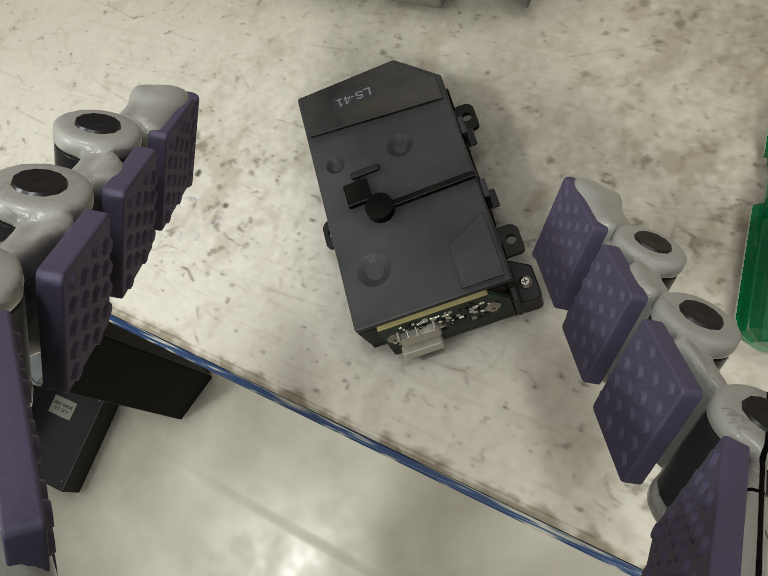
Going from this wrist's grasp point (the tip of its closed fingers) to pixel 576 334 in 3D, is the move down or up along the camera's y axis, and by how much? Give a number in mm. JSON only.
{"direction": "down", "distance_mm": 28}

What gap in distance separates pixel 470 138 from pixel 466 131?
11mm

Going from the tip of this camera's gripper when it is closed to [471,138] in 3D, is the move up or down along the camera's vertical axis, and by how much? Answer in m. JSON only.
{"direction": "up", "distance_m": 0.041}

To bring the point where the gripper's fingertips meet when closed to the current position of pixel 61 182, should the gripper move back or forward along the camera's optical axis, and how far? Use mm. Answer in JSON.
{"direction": "back", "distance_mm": 45}

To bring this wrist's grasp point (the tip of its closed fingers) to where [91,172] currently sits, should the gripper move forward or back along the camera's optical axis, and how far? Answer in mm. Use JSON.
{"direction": "back", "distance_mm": 38}

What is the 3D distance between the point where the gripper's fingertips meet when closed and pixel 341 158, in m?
0.129

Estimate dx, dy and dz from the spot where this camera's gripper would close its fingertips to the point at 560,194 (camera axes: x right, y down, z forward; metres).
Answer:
(0.043, -0.004, 0.010)

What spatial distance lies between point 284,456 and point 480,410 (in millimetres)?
859

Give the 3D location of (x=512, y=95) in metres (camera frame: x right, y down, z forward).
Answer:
(0.055, -0.082, 0.288)

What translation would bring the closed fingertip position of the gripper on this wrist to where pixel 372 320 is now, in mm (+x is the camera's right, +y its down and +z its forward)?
(-3, 30, 97)

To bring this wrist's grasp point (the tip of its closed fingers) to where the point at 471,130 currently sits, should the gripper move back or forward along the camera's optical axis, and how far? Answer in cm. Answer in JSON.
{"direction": "forward", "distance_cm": 12.2}

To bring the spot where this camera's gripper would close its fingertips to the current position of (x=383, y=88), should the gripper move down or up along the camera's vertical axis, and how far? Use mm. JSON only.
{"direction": "up", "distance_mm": 63}

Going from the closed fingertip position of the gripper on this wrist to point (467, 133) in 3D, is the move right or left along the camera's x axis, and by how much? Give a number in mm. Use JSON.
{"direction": "right", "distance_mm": 34}

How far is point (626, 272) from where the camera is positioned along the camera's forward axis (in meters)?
0.126

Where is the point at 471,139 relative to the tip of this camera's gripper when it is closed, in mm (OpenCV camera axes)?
(36, -41, 121)

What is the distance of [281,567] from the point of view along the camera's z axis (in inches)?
39.62

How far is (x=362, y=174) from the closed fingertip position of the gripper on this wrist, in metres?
0.119

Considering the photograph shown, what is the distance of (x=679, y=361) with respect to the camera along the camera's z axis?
0.106 meters

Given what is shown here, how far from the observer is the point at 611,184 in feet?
0.864
